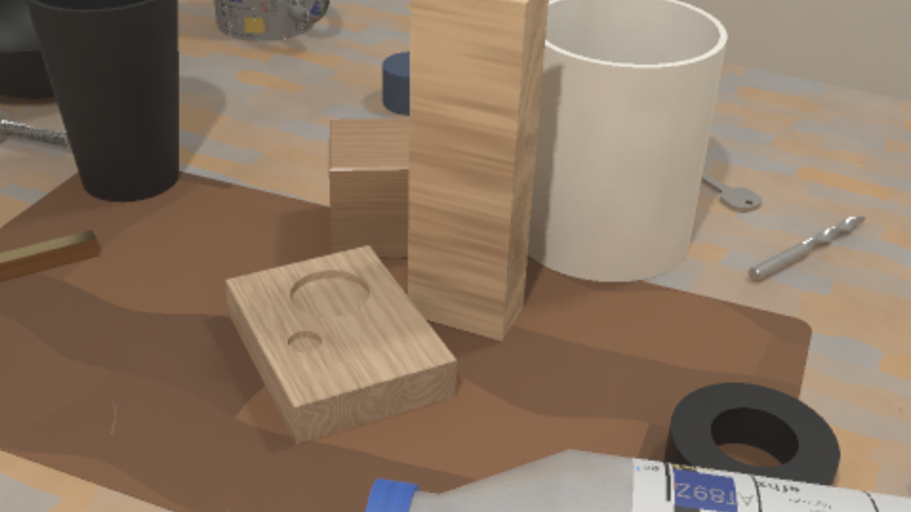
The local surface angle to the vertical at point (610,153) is 0 degrees.
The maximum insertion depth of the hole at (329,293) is 0.4 cm.
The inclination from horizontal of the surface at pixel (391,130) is 0 degrees.
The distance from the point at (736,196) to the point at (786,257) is 6.3 cm.
